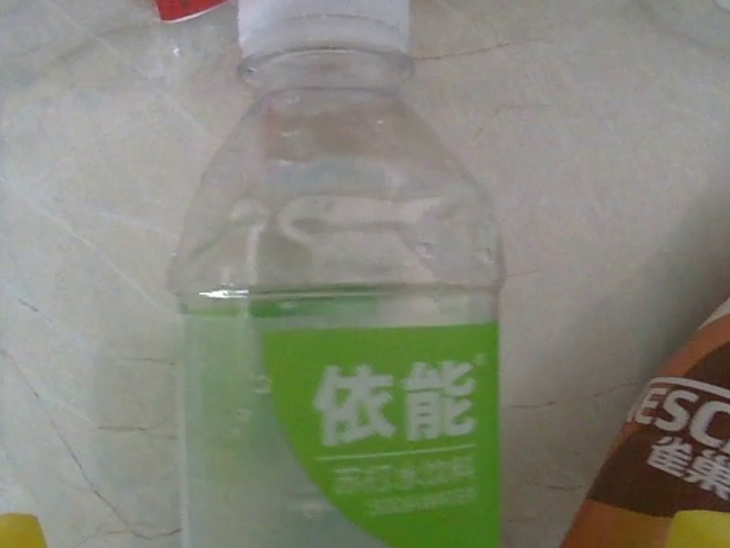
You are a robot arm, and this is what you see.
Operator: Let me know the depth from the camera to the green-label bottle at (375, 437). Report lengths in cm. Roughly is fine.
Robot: 9 cm
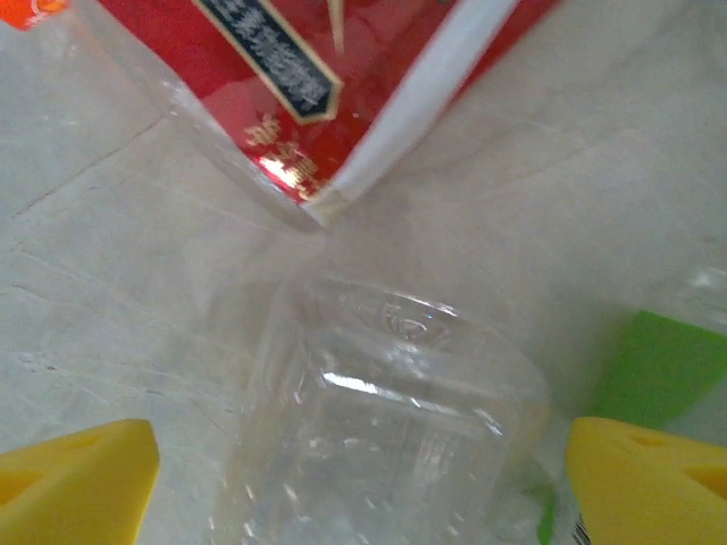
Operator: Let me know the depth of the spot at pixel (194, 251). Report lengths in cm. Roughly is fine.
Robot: 13 cm
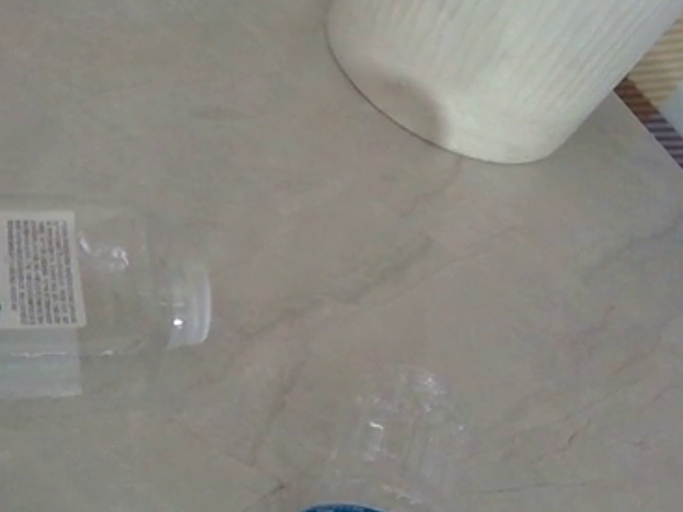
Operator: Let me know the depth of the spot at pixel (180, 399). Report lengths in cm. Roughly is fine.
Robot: 33 cm
